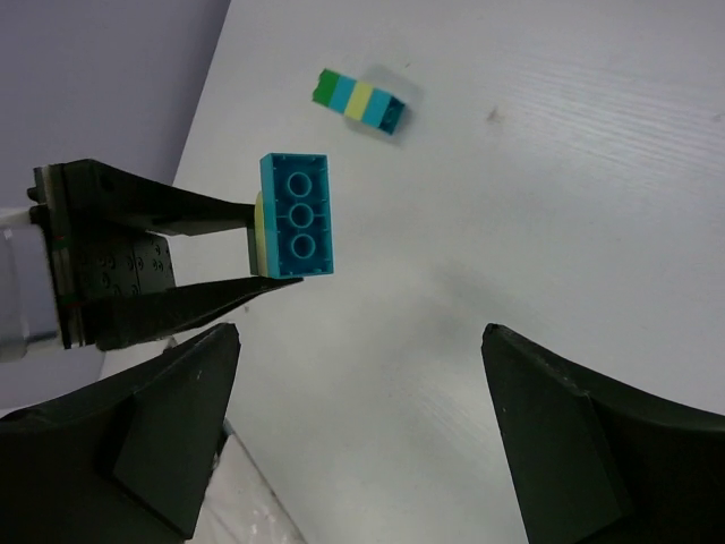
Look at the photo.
Distance from the claw tips to the yellow-green brick near (360, 95) is estimated at thirty centimetres.
Relative to the jaws, the side-to-side position of the dark green brick near (329, 78) is three centimetres to the left.
The dark green brick near (329, 78) lies ahead of the gripper tips, along the gripper axis, by thirty-two centimetres.
